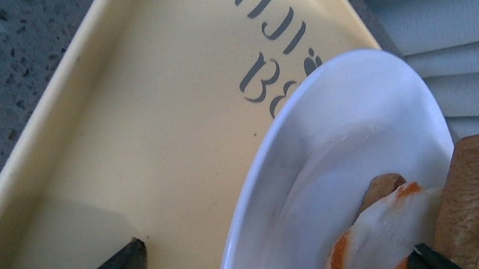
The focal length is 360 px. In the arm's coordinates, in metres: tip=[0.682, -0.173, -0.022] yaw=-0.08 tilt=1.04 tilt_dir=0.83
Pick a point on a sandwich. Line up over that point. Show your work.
Sandwich: pixel (476, 217)
Going straight down, the gripper lands at: (199, 253)
Error right in the picture ~ 0.075 m
Error up in the picture ~ 0.015 m
Picture right, in the arm's axes = (cos(yaw), sin(yaw)) = (cos(-0.08), sin(-0.08)) = (0.997, -0.080)
Picture up, in the arm's axes = (-sin(yaw), cos(yaw)) = (0.080, 0.997)
Move = error right * picture right + error up * picture up = 0.075 * (0.997, -0.080) + 0.015 * (0.080, 0.997) = (0.076, 0.009) m
Target = tip + move = (0.682, -0.173) + (0.076, 0.009) = (0.758, -0.164) m
Distance to move = sqrt(0.076**2 + 0.009**2) = 0.077 m
Already lined up (within 0.02 m)? 0.077 >= 0.02, so no
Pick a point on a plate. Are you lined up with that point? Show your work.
Plate: pixel (362, 119)
Going straight down, the gripper lands at: (199, 253)
Error right in the picture ~ 0.066 m
Error up in the picture ~ 0.061 m
Picture right, in the arm's axes = (cos(yaw), sin(yaw)) = (cos(-0.08), sin(-0.08)) = (0.997, -0.080)
Picture up, in the arm's axes = (-sin(yaw), cos(yaw)) = (0.080, 0.997)
Move = error right * picture right + error up * picture up = 0.066 * (0.997, -0.080) + 0.061 * (0.080, 0.997) = (0.071, 0.056) m
Target = tip + move = (0.682, -0.173) + (0.071, 0.056) = (0.753, -0.117) m
Distance to move = sqrt(0.071**2 + 0.056**2) = 0.090 m
Lined up (within 0.02 m)? 0.090 >= 0.02, so no
